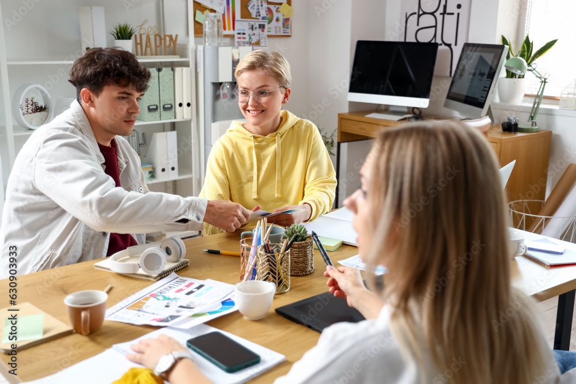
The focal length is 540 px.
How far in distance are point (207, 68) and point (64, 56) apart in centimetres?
86

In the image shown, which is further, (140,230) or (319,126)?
(319,126)

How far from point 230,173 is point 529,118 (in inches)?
82.6

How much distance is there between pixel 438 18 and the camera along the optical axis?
382 centimetres

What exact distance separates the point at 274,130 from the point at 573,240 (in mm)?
1948

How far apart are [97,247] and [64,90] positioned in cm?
204

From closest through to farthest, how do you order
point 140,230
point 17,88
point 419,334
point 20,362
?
1. point 419,334
2. point 20,362
3. point 140,230
4. point 17,88

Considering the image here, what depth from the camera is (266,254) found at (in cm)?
132

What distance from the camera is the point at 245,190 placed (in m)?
2.11

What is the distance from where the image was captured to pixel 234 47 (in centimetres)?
352

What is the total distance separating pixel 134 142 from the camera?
3.64m

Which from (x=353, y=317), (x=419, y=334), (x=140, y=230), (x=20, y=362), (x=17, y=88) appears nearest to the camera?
(x=419, y=334)

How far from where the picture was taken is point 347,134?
396 centimetres

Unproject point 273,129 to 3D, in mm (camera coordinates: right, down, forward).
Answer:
(-57, -252, 2172)

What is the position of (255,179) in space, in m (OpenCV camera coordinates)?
(-0.13, -0.05, 2.09)

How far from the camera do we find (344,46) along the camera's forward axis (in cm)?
408

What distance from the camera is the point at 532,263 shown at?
1533 millimetres

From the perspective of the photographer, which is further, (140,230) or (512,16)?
(512,16)

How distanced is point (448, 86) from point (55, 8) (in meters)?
2.65

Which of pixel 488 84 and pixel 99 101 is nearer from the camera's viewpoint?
pixel 99 101

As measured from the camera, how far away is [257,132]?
2.14m

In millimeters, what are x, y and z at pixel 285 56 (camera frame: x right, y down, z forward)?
(-16, -1071, 4246)

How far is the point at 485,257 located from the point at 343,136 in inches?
129
